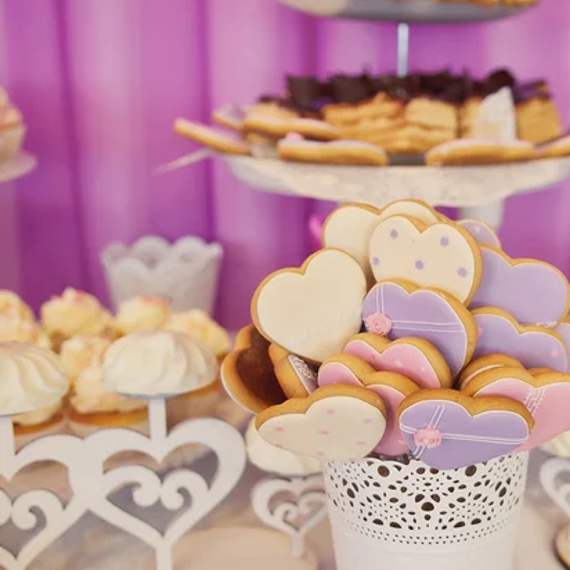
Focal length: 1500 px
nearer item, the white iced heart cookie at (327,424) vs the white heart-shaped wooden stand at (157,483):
The white iced heart cookie
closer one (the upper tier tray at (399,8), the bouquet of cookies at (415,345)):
The bouquet of cookies
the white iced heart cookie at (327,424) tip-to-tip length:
6.9 cm
